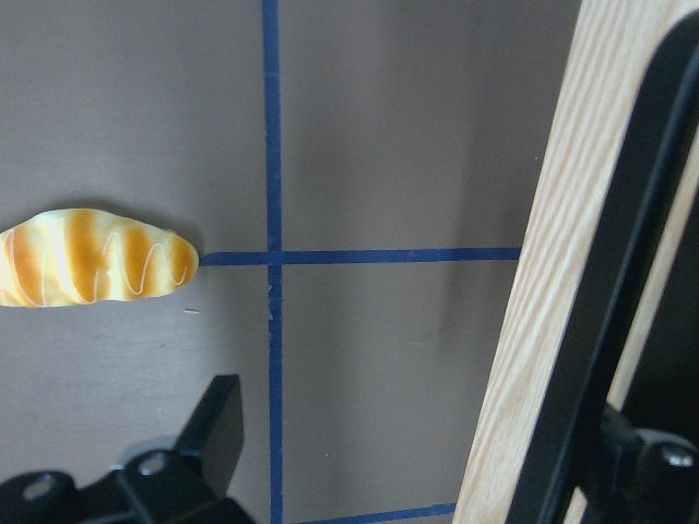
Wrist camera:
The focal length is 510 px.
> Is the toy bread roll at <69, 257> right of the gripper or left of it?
left
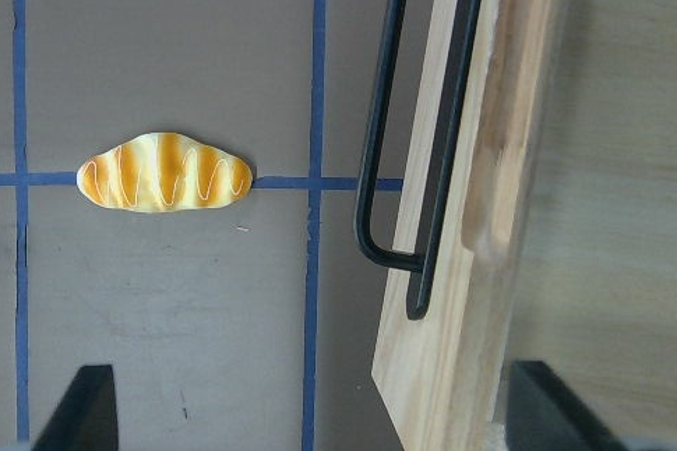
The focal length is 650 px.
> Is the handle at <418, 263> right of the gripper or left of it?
right
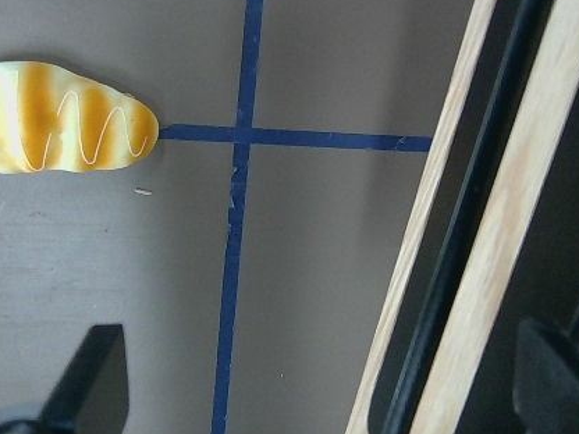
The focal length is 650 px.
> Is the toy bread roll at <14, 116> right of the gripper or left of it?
left
